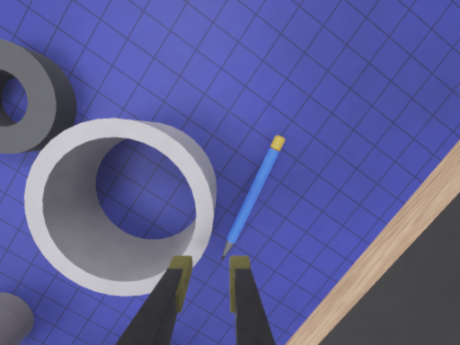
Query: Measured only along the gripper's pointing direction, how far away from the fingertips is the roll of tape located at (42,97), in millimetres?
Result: Something like 42mm.
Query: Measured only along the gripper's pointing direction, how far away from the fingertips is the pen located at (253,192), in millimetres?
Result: Something like 56mm.
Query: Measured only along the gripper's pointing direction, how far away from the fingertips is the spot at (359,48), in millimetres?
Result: Something like 64mm.
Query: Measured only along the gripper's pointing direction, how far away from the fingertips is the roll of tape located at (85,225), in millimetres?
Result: Something like 39mm.
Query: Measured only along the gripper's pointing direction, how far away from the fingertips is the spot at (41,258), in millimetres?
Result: Something like 61mm.
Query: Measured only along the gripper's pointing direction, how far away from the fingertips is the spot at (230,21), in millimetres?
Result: Something like 62mm.
